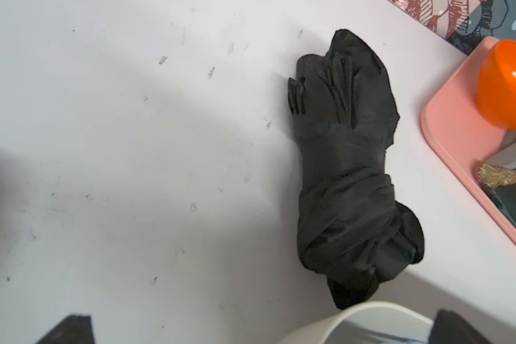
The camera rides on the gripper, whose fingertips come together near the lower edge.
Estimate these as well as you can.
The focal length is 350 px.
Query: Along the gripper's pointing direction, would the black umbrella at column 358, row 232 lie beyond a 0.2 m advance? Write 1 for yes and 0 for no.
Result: 0
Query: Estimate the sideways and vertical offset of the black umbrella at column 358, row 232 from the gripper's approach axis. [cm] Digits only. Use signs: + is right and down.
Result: +5.8, +6.1
